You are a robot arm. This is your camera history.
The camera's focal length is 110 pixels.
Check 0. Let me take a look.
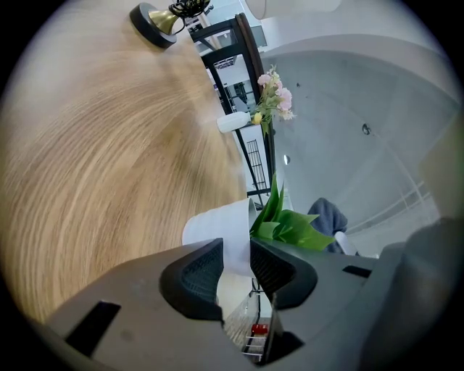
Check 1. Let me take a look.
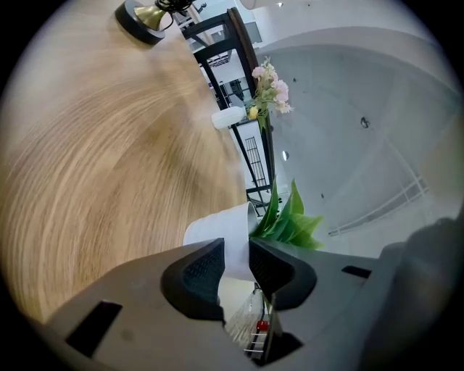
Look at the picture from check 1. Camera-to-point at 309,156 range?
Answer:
4.26 meters
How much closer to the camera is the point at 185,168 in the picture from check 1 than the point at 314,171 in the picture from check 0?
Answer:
4.06 meters
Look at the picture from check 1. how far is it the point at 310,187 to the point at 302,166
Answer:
1.15 meters
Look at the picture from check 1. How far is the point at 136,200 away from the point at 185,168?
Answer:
0.10 meters
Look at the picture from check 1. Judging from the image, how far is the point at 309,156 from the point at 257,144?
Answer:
3.23 meters
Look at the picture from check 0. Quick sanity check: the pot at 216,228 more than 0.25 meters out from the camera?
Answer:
Nope
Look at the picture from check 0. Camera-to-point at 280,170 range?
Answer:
6.10 meters
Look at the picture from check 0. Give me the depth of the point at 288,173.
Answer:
5.78 meters
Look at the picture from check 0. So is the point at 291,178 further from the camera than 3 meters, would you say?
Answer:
Yep
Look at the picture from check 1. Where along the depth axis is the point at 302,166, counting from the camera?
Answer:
5.17 meters
